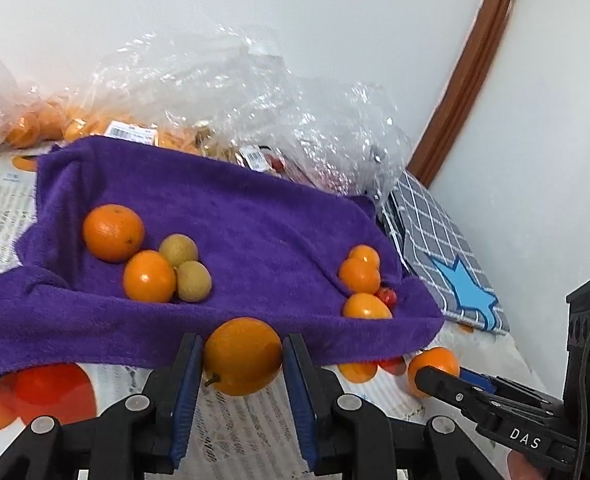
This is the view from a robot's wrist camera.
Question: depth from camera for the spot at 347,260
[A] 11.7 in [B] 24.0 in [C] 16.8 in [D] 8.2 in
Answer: A

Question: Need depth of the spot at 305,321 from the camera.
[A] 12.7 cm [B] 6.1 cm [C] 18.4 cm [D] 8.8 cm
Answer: C

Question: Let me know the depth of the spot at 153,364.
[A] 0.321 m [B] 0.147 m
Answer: B

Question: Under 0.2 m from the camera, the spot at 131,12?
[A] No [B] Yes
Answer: A

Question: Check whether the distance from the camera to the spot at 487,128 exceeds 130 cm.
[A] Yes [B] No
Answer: B

